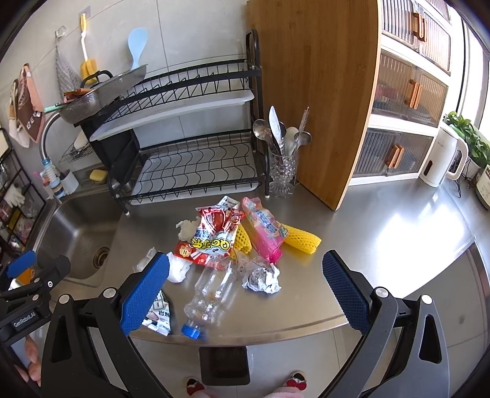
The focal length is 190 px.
compared to the blue cap at (191, 332), the leaning wooden board at (318, 91) is more to the right in this shot.
Toward the pink wrapper, the leaning wooden board at (318, 91) must move in the image in this vertical direction: down.
To get to the spot where the pink wrapper at (264, 232) is, the blue cap at (191, 332) should go, by the camera's axes, 0.124 m right, 0.148 m up and 0.124 m forward.
Vertical direction in the photo, the red snack bag at (214, 235) to the leaning wooden board at (318, 91): up.
from the camera's view, the leaning wooden board at (318, 91) is, relative to the red snack bag at (214, 235), on the right.
